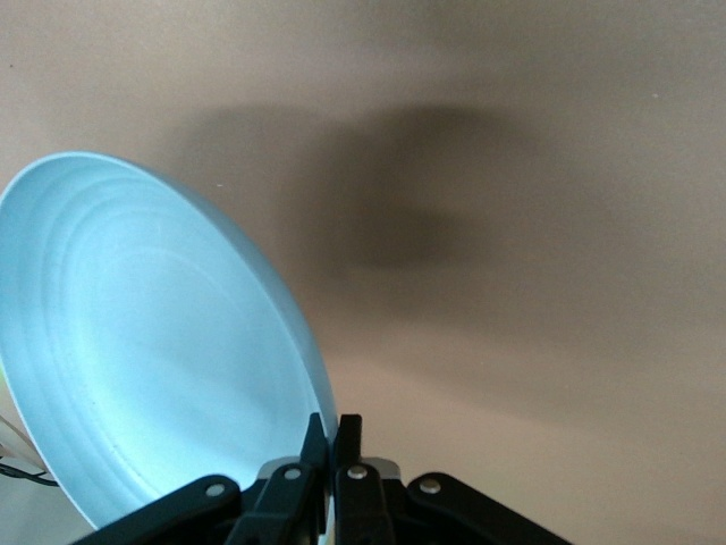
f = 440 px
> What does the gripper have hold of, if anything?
A light blue dish's rim
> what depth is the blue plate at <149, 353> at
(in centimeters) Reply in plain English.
About 20.9 centimetres from the camera.
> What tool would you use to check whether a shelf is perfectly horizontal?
A spirit level
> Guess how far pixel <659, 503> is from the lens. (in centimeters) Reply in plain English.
Its depth is about 29.5 centimetres.
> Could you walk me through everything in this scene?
A light blue, round, shallow dish fills much of the left side, with its rim between the black fingers of a gripper at the bottom. Behind it is a plain beige-brown surface with soft, dark shadows across it. A bit of dark cable and something pale peek out at the lower left edge.
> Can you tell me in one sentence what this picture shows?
A black robotic gripper is holding a light blue round dish by its rim above a plain beige-brown surface.
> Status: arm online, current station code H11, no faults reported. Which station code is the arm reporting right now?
H11
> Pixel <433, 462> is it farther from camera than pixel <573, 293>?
Yes
